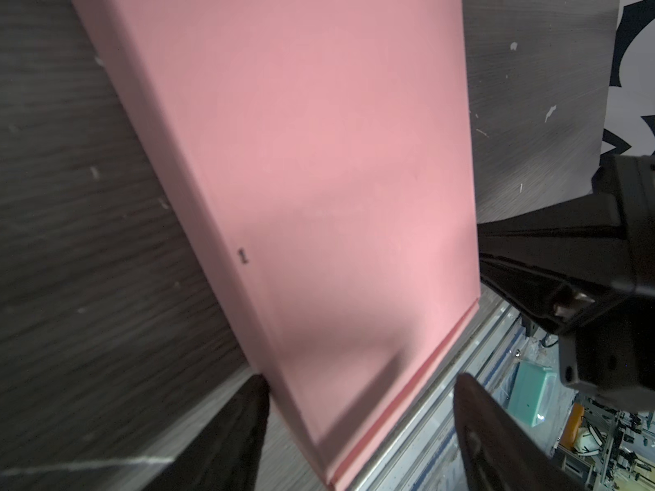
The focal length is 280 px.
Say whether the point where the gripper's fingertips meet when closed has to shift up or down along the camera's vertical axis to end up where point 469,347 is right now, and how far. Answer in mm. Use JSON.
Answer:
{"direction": "down", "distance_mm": 37}

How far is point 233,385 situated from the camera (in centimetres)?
11.3

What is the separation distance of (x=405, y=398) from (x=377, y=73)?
0.347 feet

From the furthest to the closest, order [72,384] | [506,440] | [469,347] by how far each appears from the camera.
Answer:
[469,347] > [72,384] > [506,440]

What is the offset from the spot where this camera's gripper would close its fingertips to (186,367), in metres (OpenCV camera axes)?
(-0.058, -0.008, 0.006)

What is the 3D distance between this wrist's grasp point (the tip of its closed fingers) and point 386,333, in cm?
2.2

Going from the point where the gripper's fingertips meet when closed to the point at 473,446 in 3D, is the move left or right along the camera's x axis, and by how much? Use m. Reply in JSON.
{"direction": "right", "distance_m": 0.033}

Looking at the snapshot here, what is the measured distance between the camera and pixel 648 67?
0.381 m

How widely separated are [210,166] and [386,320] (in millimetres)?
68

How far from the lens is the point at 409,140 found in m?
0.088

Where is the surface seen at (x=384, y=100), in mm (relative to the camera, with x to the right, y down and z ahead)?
(18, -41, 80)

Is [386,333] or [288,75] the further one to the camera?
[386,333]

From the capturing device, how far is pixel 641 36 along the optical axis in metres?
0.374

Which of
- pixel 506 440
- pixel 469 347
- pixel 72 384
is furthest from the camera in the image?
pixel 469 347

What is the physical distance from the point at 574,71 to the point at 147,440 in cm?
45.7

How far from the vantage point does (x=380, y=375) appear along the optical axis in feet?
0.311

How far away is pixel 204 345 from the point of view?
4.08 inches

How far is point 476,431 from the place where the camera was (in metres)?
0.074

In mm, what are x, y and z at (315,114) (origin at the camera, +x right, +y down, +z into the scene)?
(-3, -31, 70)

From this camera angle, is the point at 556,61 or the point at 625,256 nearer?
the point at 625,256

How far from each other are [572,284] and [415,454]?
169 mm

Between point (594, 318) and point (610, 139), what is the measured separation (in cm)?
57.2

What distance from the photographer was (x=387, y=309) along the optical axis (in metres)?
0.092

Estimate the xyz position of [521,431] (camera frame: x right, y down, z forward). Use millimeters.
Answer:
(48, 43, 65)

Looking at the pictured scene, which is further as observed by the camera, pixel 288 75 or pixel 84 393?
pixel 84 393

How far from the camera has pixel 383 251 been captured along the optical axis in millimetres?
88

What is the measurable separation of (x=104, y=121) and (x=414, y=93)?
8.8 cm
